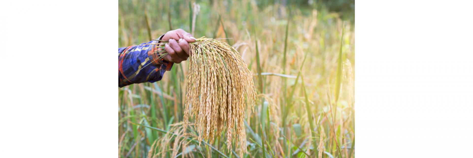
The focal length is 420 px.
width of the harvested rice bunch near column 217, row 90: 7 in.
the harvested rice bunch near column 217, row 90 observed depth: 42 in.
